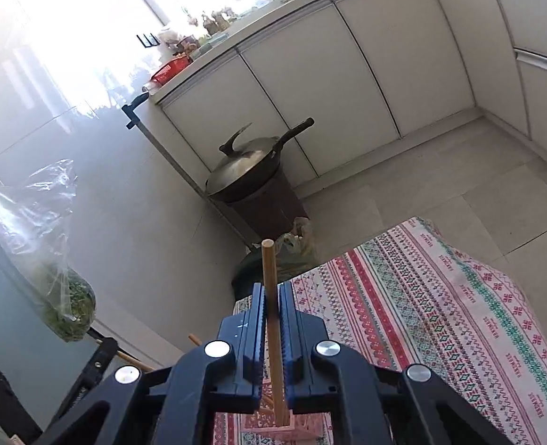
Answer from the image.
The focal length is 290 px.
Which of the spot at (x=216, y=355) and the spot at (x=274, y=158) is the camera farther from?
The spot at (x=274, y=158).

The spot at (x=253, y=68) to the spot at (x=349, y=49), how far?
~368 millimetres.

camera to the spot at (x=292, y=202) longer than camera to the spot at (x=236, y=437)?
Yes.

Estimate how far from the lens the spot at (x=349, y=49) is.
~911 millimetres.

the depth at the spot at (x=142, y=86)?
~1033 millimetres.

